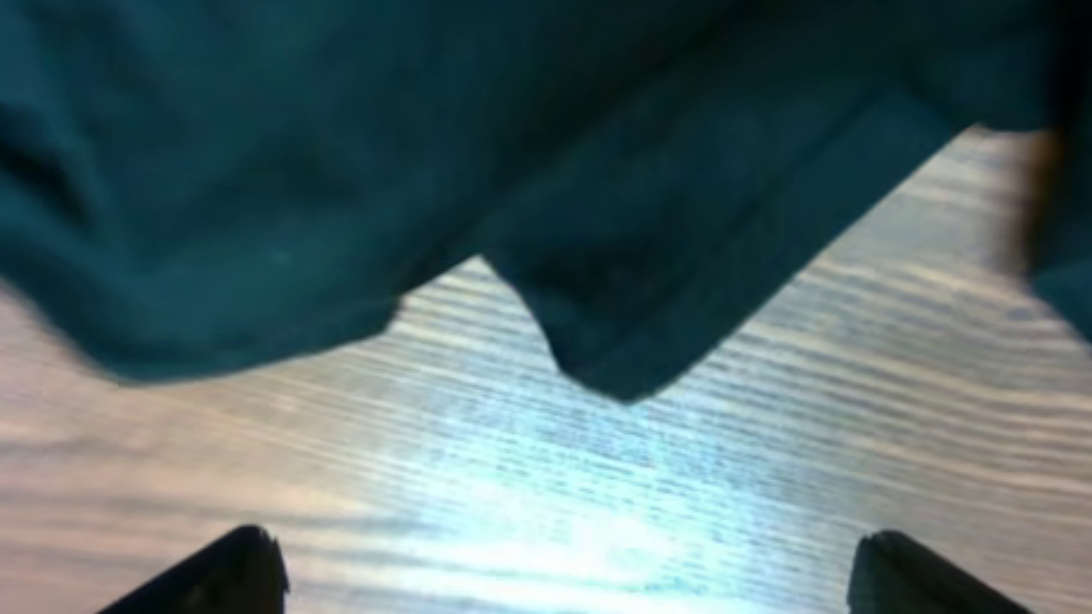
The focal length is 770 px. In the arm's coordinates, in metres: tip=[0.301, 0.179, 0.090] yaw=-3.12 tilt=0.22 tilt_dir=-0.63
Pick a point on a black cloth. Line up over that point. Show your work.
Black cloth: at (232, 90)
Where the gripper would land: (637, 321)
Gap right in the image ~ -0.106 m
Gap up in the image ~ 0.053 m
Image right, in the arm's axes = (cos(yaw), sin(yaw)) = (cos(-3.12), sin(-3.12)) = (-1.000, -0.022)
Image up, in the arm's axes = (-sin(yaw), cos(yaw)) = (0.022, -1.000)
Move = gap right * image right + gap up * image up = -0.106 * (-1.000, -0.022) + 0.053 * (0.022, -1.000) = (0.107, -0.051) m
Target = tip + move = (0.301, 0.179) + (0.107, -0.051) = (0.408, 0.128) m
Length of the move = sqrt(0.107**2 + (-0.051)**2) = 0.119 m
Lined up to begin with (within 0.02 m)? 0.119 >= 0.02, so no
